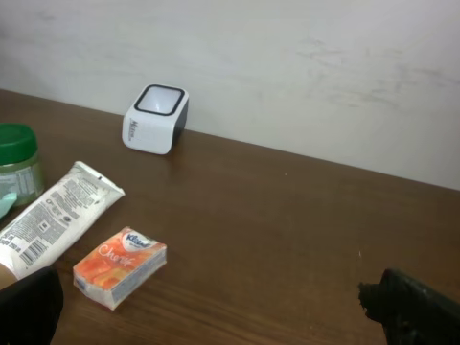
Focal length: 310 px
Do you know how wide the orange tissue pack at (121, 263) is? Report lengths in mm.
76 millimetres

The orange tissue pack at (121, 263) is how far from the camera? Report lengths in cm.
28.5 centimetres

